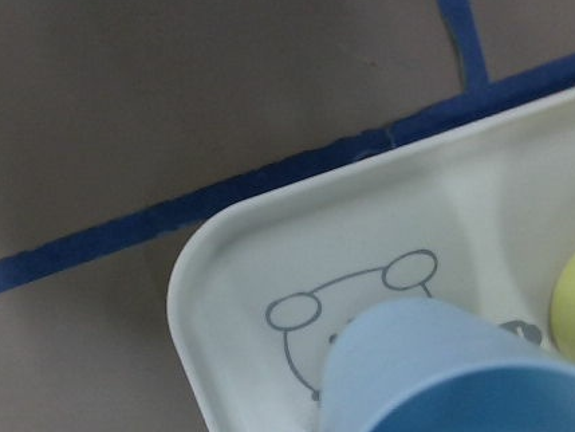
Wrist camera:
[request] Please tell me the depth of the spot at pixel (446, 401) as seen from the camera. Give it in inches. A rough figure will do. Use a full sentence.
[reply] The spot at pixel (446, 401) lies at roughly 8 inches from the camera.
[request] What's the as-the-crow-flies distance from the spot at pixel (496, 344) to the spot at pixel (453, 262) in inches? A rough figure will do. Use a full sentence.
[reply] The spot at pixel (453, 262) lies at a distance from the spot at pixel (496, 344) of about 2 inches.
[request] In this photo, does the spot at pixel (329, 224) lie less than 4 inches from the point the shot was taken from? Write 1 for yes and 0 for no.
[reply] 0
[request] Need depth of the spot at pixel (193, 113) from the camera. Give it in inches. A rough figure will do. Use a full sentence.
[reply] The depth of the spot at pixel (193, 113) is 7 inches.
